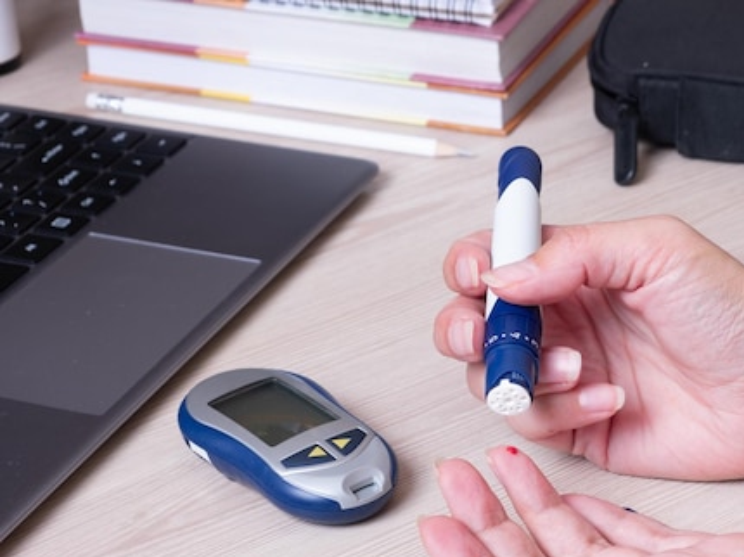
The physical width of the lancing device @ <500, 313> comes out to 1.9 cm.
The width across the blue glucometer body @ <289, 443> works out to 4.4 cm.
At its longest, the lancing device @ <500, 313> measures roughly 9.8 cm.
